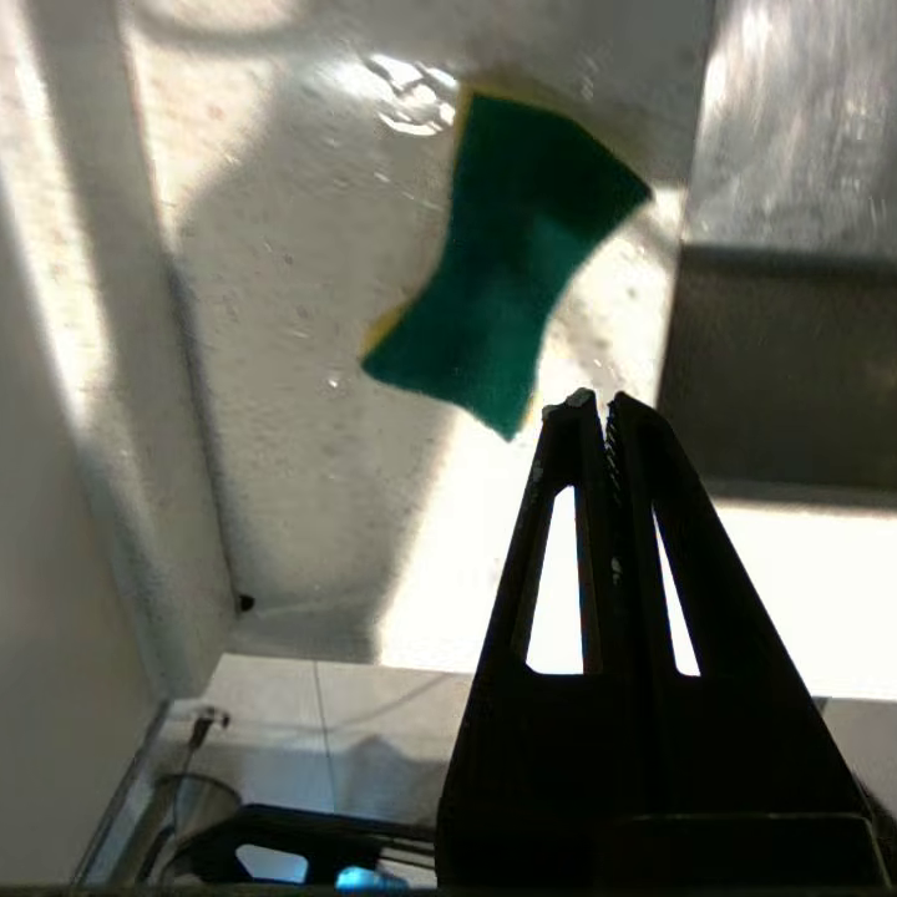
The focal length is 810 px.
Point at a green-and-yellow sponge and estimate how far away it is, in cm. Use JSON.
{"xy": [502, 287], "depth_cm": 23.1}
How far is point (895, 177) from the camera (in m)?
0.415
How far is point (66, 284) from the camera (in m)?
0.212
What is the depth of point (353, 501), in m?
0.299
